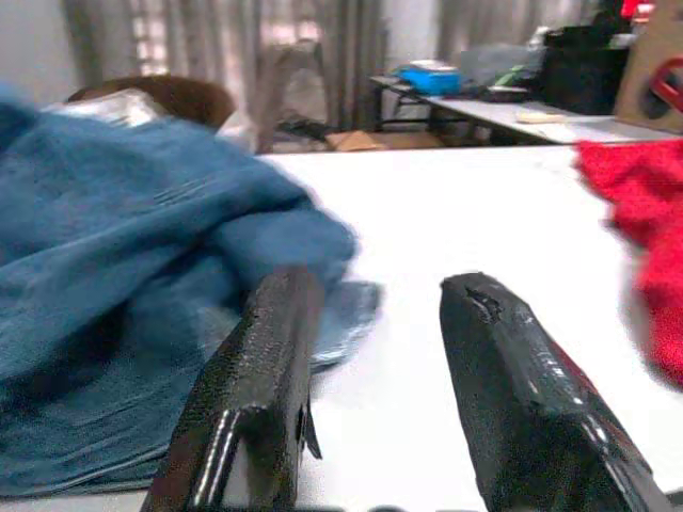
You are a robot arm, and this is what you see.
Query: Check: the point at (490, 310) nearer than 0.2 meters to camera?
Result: Yes.
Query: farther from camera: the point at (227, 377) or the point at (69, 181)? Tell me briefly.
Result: The point at (69, 181) is the farther one.
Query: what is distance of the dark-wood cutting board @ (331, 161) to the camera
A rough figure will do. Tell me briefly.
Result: I can't see the dark-wood cutting board here.
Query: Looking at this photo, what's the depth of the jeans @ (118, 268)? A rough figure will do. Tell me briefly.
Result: 0.21 meters from the camera.
